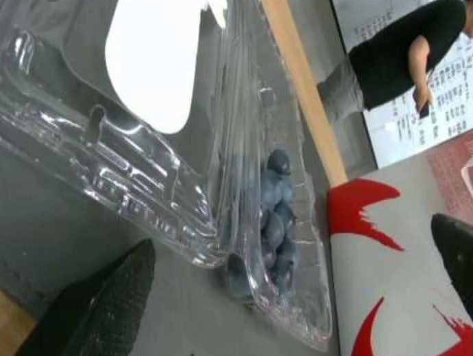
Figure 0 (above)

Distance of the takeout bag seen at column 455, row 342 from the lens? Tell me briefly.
Roughly 10.7in.
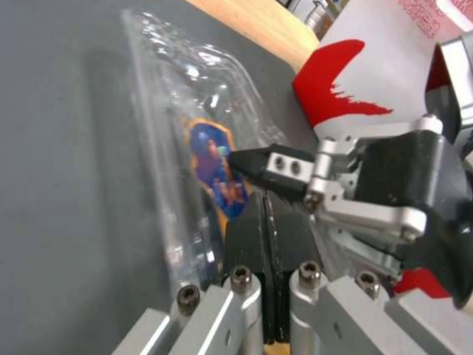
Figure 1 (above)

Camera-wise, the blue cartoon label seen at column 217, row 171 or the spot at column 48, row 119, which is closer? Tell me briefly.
That's the spot at column 48, row 119.
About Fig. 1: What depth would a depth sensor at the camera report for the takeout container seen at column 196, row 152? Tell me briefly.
Depth: 7.1in.
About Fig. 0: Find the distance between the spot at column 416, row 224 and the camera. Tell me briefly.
The depth is 13.9in.
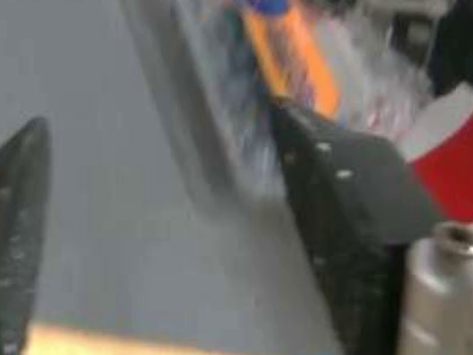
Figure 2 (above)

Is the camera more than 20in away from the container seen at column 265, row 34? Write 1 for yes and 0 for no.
0
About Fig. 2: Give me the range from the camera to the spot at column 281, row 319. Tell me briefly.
It's roughly 12.0in from the lens.
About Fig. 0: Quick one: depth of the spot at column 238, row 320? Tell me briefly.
7.0in, roughly.
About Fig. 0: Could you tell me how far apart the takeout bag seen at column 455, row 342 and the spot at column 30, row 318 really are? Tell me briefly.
Roughly 12.4in.
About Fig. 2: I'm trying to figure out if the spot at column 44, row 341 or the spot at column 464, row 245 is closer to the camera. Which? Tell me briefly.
Should be the spot at column 464, row 245.
